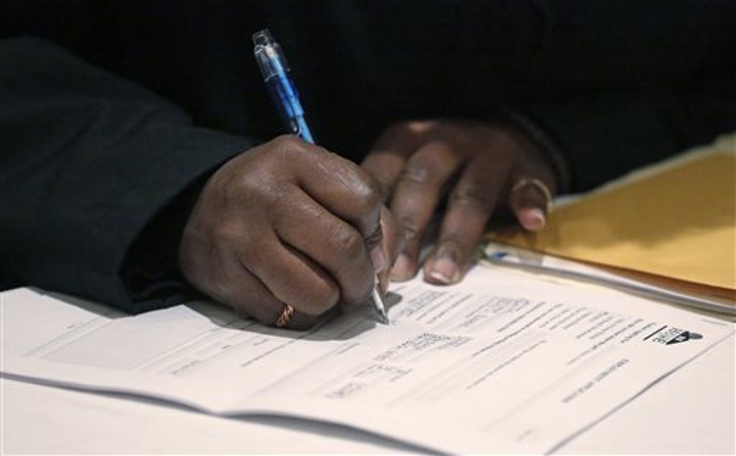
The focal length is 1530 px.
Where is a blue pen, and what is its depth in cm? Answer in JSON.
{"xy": [291, 110], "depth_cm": 63.7}
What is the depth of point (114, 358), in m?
0.580
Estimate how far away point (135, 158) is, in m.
0.647
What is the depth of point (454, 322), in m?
0.610
